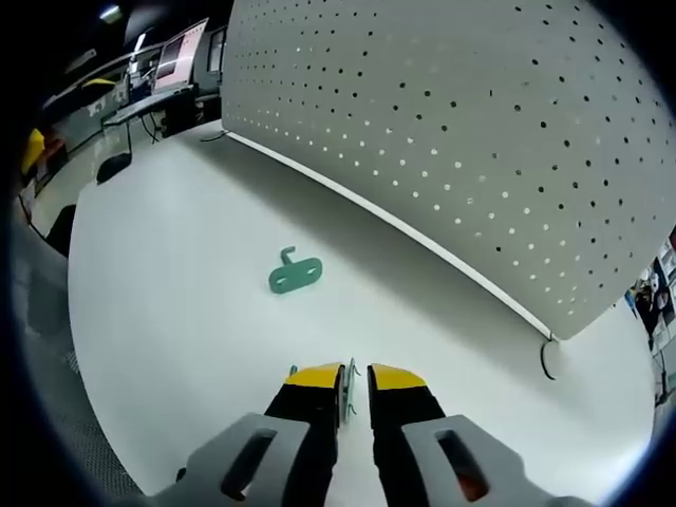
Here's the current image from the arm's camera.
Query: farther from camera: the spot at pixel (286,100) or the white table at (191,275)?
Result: the spot at pixel (286,100)
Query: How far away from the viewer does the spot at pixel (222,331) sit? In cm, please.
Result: 13.8cm
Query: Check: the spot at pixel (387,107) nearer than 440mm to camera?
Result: yes
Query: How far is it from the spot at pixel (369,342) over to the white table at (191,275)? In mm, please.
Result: 161mm
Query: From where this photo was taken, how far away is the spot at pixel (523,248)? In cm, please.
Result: 17.2cm
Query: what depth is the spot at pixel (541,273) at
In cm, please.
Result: 16.8cm
